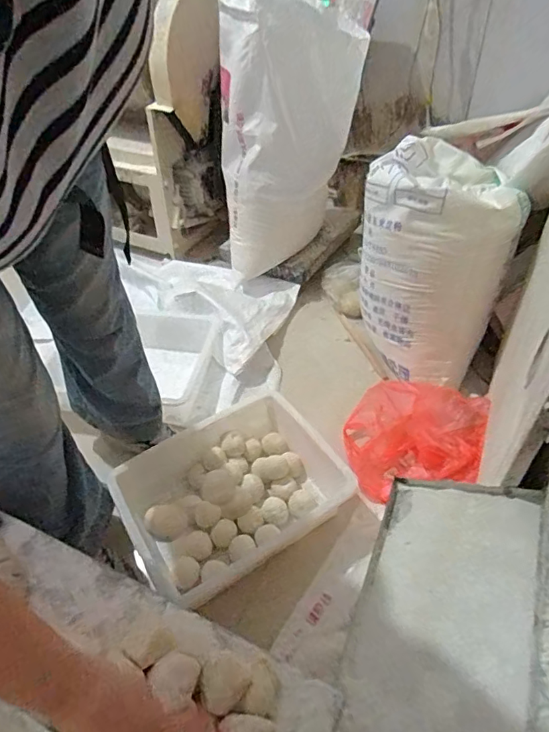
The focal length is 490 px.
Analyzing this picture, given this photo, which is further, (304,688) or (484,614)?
(484,614)

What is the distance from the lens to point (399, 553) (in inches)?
27.87

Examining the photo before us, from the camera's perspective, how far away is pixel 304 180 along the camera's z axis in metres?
1.326

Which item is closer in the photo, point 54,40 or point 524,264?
point 54,40

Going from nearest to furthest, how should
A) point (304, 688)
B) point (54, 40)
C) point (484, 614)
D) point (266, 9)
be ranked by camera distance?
point (54, 40) → point (304, 688) → point (484, 614) → point (266, 9)

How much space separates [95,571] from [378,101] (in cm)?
156.6

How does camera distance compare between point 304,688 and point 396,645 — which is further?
point 396,645

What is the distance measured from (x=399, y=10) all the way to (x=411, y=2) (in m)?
0.036

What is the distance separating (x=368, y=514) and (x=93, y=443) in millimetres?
664

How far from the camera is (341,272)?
1465mm

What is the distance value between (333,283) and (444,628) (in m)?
1.035

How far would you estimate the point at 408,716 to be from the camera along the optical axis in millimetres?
560

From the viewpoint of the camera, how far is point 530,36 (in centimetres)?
130.6

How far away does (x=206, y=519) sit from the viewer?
1001 millimetres

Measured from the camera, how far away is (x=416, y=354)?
1.191 metres

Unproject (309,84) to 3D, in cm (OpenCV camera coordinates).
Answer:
(8.6, -68.6, 116.9)

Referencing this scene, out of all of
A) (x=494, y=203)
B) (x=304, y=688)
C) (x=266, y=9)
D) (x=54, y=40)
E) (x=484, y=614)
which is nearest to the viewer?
(x=54, y=40)

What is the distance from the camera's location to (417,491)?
75.3 cm

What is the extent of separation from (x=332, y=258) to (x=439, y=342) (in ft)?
1.654

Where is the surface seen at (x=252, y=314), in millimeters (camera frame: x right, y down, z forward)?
(-64, -149, 1394)

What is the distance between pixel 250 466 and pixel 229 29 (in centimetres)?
102.5

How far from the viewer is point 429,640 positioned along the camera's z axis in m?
0.610

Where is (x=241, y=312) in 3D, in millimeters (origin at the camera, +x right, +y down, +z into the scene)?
(-95, -153, 1380)
